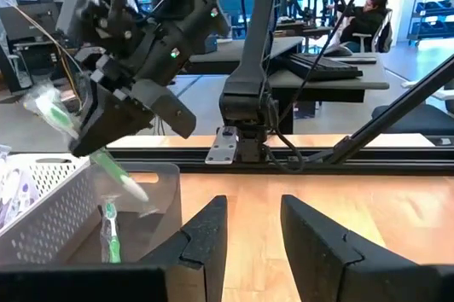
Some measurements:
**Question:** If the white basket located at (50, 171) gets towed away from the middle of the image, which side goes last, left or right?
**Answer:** right

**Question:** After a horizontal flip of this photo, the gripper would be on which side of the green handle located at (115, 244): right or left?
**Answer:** left

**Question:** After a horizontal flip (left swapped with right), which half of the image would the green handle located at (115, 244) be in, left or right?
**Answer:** right

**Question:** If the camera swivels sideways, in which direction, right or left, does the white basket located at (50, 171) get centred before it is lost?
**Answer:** left

